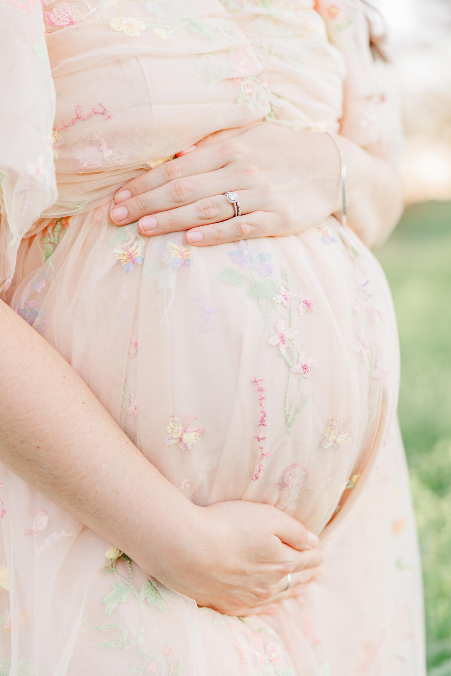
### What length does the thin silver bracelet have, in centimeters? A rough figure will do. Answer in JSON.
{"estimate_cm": 6}

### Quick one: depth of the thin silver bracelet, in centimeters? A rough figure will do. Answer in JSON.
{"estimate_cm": 49}

